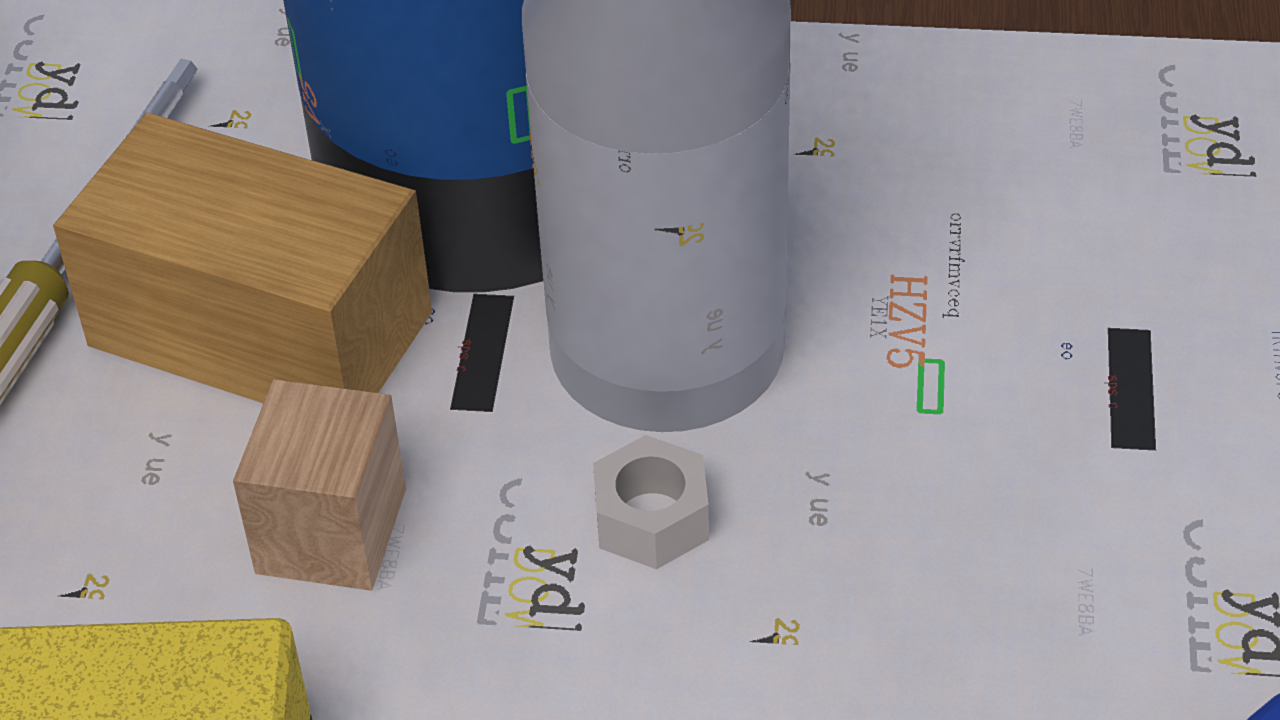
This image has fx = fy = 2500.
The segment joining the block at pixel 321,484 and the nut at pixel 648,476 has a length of 8 cm.
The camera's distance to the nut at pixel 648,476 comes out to 59 cm.
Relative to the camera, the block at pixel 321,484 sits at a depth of 55 cm.
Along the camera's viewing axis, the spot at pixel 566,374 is 61 cm out.
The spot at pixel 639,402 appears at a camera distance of 60 cm.
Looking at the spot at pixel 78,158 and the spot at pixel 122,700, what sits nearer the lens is the spot at pixel 122,700.
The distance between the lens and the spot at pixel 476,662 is 56 cm.
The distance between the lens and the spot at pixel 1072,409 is 61 cm.
